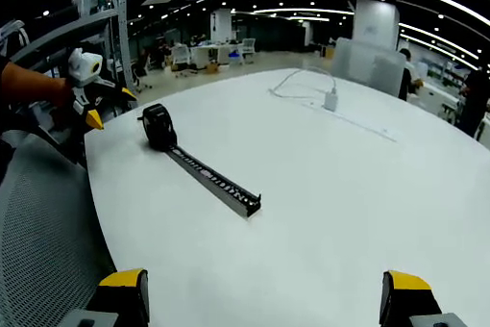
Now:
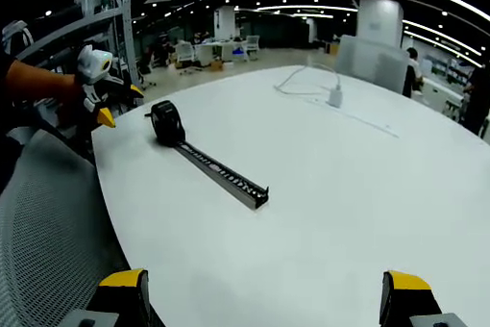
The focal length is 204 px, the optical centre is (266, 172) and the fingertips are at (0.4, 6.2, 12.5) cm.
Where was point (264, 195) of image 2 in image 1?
[256, 203]
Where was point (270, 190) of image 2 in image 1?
[262, 198]
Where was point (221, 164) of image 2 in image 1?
[213, 170]
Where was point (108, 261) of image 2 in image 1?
[97, 268]
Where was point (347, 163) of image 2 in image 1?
[343, 169]
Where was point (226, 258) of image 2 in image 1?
[217, 267]
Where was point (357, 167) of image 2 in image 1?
[353, 173]
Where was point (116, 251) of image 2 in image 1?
[105, 258]
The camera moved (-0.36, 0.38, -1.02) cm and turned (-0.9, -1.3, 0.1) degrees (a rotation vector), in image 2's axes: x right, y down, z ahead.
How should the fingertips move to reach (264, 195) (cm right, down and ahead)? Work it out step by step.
Same point in image 1: (256, 203)
Lens distortion: small
With the camera's turn undone = (256, 203) rotated by (0.9, 1.3, -0.1) degrees = (261, 200)
Shift in y = 200 - 195 = 5 px, too small to triangulate
Depth ≈ 26.1 cm
Right of the camera = (x - centre x) × depth / focal length = (264 - 266) × 26.1 / 204 = -0.3 cm
Down from the camera = (y - centre y) × depth / focal length = (195 - 172) × 26.1 / 204 = 2.9 cm
From the fingertips = (right, down, depth) - fingertips = (-0.3, 2.9, 26.1) - (0.4, 6.2, 12.5) = (-0.7, -3.3, 13.6) cm
Between the fingers? no
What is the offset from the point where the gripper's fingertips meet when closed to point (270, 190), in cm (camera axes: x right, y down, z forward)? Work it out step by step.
Same point in image 1: (262, 198)
Lens distortion: small
With the camera's turn undone = (262, 198) rotated by (0.9, 1.3, -0.1) degrees = (267, 195)
Shift in y = 195 - 190 = 5 px, too small to triangulate
Depth ≈ 28.4 cm
Right of the camera = (x - centre x) × depth / focal length = (270 - 266) × 28.4 / 204 = 0.6 cm
Down from the camera = (y - centre y) × depth / focal length = (190 - 172) × 28.4 / 204 = 2.5 cm
From the fingertips = (right, down, depth) - fingertips = (0.6, 2.5, 28.4) - (0.4, 6.2, 12.5) = (0.2, -3.7, 15.9) cm
Between the fingers? no
